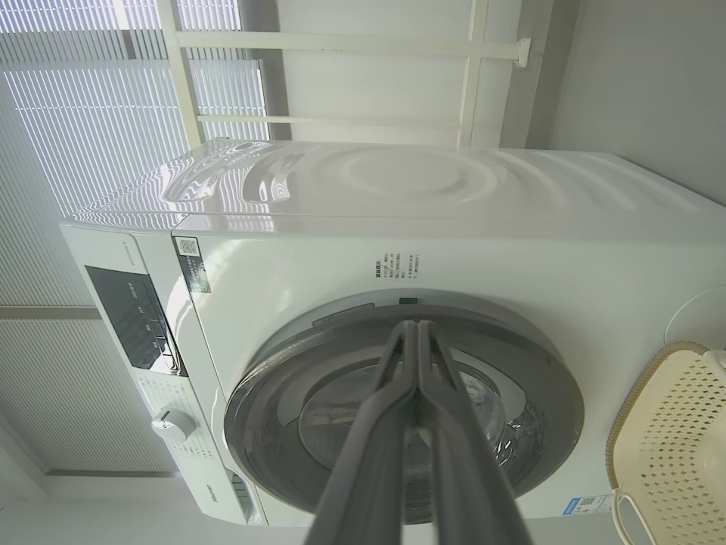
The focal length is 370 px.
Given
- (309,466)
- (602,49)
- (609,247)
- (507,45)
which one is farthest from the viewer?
(507,45)

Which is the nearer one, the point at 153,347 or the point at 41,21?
the point at 153,347

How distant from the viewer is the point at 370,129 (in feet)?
4.216

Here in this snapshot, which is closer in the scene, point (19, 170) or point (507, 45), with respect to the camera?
point (507, 45)

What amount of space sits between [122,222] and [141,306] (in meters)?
0.098

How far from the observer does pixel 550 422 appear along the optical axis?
45.5 centimetres

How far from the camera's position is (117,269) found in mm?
433

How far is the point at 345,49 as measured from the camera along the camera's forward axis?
116.6cm

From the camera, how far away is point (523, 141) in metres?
1.097

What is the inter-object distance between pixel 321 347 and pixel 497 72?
3.834 feet

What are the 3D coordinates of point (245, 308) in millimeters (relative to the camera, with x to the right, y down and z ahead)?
(-134, 42, 436)

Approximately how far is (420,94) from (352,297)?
1022 millimetres

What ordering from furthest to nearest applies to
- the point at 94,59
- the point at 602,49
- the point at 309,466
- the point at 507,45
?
the point at 94,59
the point at 507,45
the point at 602,49
the point at 309,466

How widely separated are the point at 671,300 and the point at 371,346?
0.370 m

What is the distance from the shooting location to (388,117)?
1.264m

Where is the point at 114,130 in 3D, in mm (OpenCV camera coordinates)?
(-867, -493, 1415)

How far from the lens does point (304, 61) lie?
1.204m

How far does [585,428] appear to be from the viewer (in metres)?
0.516

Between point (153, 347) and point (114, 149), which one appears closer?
point (153, 347)

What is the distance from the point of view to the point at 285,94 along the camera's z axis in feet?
4.100

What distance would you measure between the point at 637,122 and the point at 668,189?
0.216 m

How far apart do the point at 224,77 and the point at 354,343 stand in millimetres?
1146

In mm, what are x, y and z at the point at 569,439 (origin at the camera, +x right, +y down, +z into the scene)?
(283, 229, 464)
